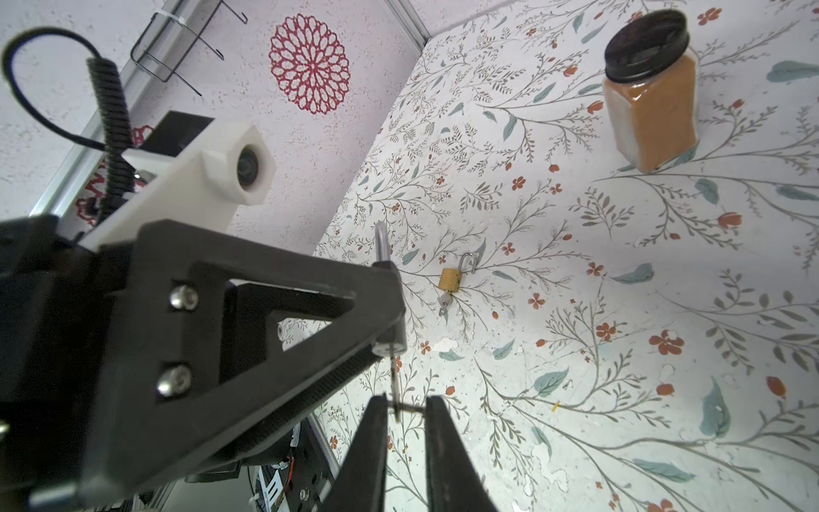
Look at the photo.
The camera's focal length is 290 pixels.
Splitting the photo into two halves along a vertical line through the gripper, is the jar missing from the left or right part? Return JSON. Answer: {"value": "left"}
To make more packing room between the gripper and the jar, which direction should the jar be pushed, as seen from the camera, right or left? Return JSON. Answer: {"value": "right"}
